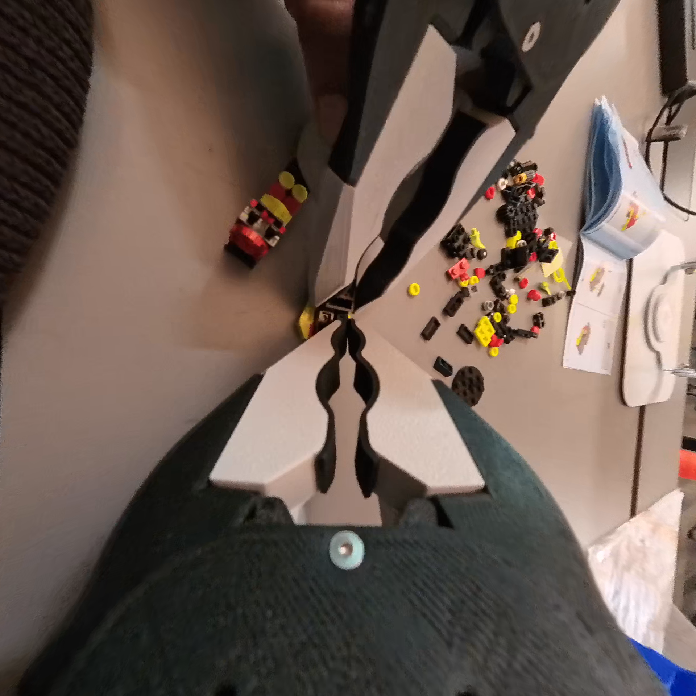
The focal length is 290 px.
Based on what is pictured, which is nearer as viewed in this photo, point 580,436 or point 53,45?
point 53,45

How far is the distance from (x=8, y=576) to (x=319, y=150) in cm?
20.0

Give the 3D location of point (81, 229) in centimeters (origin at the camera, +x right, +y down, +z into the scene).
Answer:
(-10.4, -4.6, 11.4)

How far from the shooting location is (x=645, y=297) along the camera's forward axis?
1.188 feet

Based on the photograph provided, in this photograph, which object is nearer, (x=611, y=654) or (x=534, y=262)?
(x=611, y=654)

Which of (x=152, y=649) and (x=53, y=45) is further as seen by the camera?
(x=53, y=45)

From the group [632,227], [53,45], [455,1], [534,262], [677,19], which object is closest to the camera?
[455,1]

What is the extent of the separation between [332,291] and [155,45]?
0.125 metres

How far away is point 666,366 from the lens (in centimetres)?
39.5

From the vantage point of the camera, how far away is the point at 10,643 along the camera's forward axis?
0.110m

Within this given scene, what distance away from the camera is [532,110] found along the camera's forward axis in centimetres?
11.2

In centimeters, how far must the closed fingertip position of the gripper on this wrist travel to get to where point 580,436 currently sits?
31.1

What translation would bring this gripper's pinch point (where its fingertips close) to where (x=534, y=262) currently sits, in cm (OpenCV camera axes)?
(16.5, -6.1, 10.5)

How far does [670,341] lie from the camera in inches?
15.77

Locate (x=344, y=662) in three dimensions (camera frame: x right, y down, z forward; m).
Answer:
(0.000, 0.042, 0.039)

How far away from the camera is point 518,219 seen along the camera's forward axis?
0.235 m

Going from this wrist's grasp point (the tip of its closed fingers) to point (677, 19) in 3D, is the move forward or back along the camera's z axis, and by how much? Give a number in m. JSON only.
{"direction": "forward", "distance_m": 0.180}

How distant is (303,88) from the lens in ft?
0.501

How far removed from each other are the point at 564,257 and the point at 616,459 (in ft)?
0.860

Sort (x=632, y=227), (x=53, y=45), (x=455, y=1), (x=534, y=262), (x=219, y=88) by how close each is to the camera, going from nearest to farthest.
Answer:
(x=455, y=1) → (x=53, y=45) → (x=219, y=88) → (x=534, y=262) → (x=632, y=227)

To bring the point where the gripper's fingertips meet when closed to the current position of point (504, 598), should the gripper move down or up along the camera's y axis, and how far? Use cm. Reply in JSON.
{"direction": "down", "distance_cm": 5.3}

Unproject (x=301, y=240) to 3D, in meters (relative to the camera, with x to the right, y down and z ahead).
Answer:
(-0.025, -0.057, 0.156)

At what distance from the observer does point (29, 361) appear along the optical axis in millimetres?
109

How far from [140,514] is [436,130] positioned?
130 millimetres

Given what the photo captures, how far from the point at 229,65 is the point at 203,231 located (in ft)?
0.257

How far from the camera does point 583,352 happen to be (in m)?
0.304

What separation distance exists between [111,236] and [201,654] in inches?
5.50
